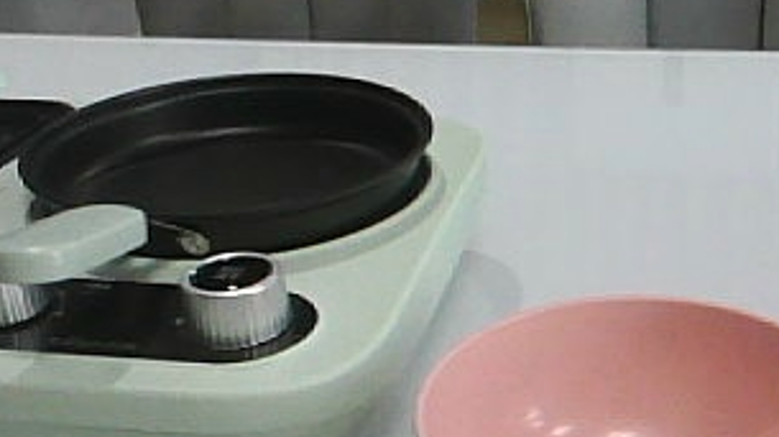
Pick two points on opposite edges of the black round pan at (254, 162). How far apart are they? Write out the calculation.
True span ≈ 15.8 cm
Edge pixels: (21, 171), (425, 157)
Span in pixels = √((425 − 21)² + (171 − 157)²) = 404 px
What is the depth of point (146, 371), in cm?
38.6
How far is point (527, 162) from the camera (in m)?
0.708
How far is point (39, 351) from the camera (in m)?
0.397
